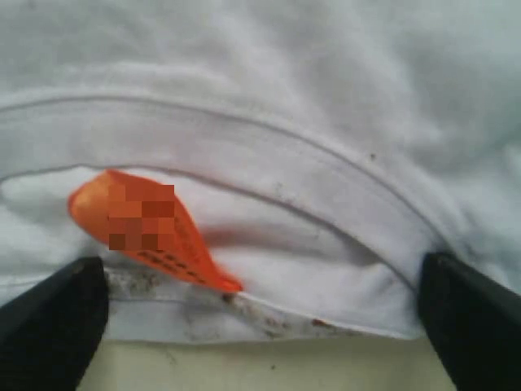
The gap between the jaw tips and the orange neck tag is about 40 mm.
